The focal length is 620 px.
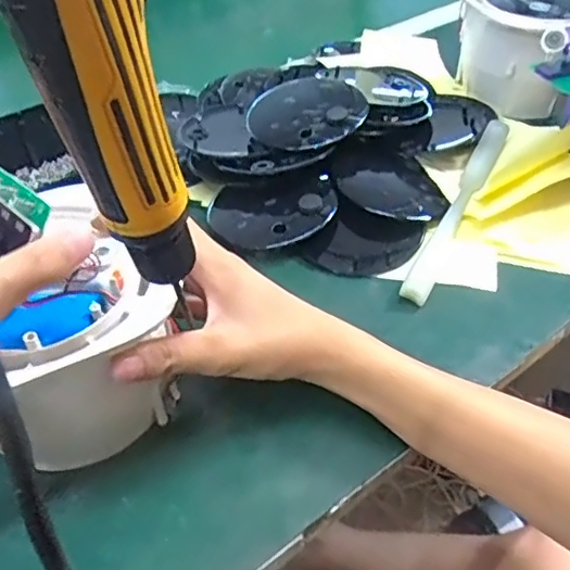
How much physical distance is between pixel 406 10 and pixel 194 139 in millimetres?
753

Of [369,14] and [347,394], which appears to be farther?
[369,14]

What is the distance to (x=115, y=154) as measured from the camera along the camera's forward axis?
19.7cm

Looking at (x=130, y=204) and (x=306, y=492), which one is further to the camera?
(x=306, y=492)

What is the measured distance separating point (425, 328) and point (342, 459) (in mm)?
118

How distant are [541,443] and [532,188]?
0.25m

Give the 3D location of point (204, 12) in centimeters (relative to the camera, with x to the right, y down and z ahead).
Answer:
(-13.9, -47.0, 107.4)

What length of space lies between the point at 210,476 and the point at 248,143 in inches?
11.13

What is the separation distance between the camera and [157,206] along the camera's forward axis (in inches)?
8.81

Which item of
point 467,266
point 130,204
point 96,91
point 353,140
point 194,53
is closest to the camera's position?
point 96,91

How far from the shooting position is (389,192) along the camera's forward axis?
500mm

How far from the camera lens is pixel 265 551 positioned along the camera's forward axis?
12.37 inches

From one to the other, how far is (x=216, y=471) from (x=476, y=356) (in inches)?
7.14

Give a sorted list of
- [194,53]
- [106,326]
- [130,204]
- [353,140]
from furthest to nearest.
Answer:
[194,53] → [353,140] → [106,326] → [130,204]

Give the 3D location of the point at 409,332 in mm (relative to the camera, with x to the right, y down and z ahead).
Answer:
(84, 32, 417)

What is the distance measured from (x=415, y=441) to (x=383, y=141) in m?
0.28

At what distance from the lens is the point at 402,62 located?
650mm

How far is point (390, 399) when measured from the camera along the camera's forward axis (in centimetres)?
33.4

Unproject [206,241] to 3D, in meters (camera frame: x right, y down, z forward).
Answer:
(-0.043, -0.024, 0.347)

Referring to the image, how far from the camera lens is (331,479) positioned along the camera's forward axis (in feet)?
1.10

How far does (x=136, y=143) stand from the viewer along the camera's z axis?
19.9cm

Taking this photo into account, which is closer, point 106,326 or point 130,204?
point 130,204

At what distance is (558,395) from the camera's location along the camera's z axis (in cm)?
123.5
